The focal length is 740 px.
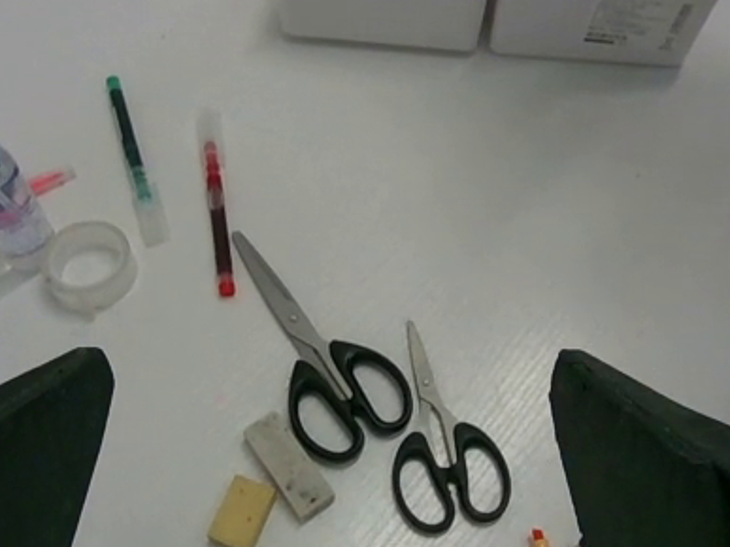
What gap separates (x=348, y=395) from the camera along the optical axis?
1.267ft

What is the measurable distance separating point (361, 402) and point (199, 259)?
132 millimetres

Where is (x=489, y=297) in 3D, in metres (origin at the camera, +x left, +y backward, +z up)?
(-0.072, -0.427, -0.014)

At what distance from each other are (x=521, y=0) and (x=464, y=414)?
277mm

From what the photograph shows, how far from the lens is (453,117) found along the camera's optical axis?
19.65 inches

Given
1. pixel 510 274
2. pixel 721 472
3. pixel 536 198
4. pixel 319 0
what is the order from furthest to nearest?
pixel 319 0
pixel 536 198
pixel 510 274
pixel 721 472

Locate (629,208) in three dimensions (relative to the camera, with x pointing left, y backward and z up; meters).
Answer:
(-0.165, -0.463, 0.041)

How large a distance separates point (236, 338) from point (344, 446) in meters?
0.086

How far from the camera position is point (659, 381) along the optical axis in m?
0.401

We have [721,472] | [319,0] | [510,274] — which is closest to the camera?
[721,472]

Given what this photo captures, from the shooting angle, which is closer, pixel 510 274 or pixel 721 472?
pixel 721 472

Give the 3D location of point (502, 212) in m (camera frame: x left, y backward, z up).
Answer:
(-0.085, -0.459, 0.038)

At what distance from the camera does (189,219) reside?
0.449 metres

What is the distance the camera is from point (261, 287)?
0.423m

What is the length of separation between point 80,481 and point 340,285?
29.8cm

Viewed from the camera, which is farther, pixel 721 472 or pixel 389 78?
pixel 389 78

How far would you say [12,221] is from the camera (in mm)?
388

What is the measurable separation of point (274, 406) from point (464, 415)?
0.329 feet

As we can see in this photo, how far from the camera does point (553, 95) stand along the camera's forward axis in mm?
513

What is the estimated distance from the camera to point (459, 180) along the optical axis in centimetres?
47.1

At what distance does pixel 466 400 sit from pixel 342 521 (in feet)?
0.299

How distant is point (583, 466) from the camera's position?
5.10 inches

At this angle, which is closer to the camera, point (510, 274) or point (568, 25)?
point (510, 274)
